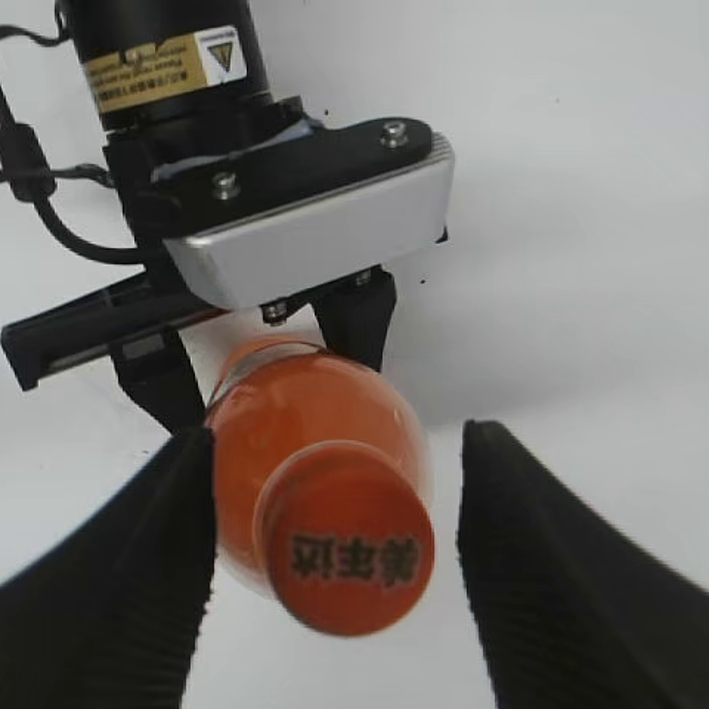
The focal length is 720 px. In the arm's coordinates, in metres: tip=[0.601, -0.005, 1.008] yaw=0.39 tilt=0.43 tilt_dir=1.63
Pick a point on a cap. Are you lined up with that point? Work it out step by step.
Cap: pixel (344, 545)
Spot straight below the gripper: (343, 481)
Error right in the image: about -0.001 m
Error up in the image: about -0.009 m
Image right, in the arm's axes = (cos(yaw), sin(yaw)) = (cos(0.39), sin(0.39)) = (0.925, 0.380)
Image up, in the arm's axes = (-sin(yaw), cos(yaw)) = (-0.380, 0.925)
Move = error right * image right + error up * image up = -0.001 * (0.925, 0.380) + (-0.009) * (-0.380, 0.925) = (0.002, -0.009) m
Target = tip + move = (0.601, -0.005) + (0.002, -0.009) = (0.603, -0.014) m
Distance to move = sqrt(0.002^2 + (-0.009)^2) = 0.009 m
Lined up (within 0.02 m)? 0.009 < 0.02, so yes
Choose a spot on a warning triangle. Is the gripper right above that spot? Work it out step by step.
Warning triangle: pixel (222, 56)
Spot straight below the gripper: (343, 481)
Error right in the image: about -0.019 m
Error up in the image: about 0.104 m
Image right, in the arm's axes = (cos(yaw), sin(yaw)) = (cos(0.39), sin(0.39)) = (0.925, 0.380)
Image up, in the arm's axes = (-sin(yaw), cos(yaw)) = (-0.380, 0.925)
Move = error right * image right + error up * image up = -0.019 * (0.925, 0.380) + 0.104 * (-0.380, 0.925) = (-0.057, 0.089) m
Target = tip + move = (0.601, -0.005) + (-0.057, 0.089) = (0.544, 0.084) m
Distance to move = sqrt((-0.057)^2 + 0.089^2) = 0.106 m
Lined up (within 0.02 m)? 0.106 >= 0.02, so no
